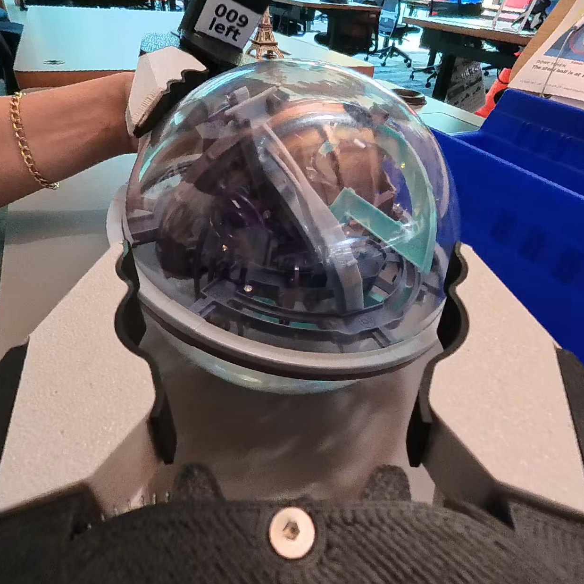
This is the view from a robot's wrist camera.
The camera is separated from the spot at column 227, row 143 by 12 cm.
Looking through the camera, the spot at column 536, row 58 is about 41 cm away.
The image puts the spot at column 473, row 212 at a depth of 27 cm.
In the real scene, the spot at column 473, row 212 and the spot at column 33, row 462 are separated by 28 cm, point to point.
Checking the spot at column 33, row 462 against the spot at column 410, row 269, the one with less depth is the spot at column 33, row 462.
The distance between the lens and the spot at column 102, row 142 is 30 cm.
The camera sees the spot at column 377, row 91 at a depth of 14 cm.
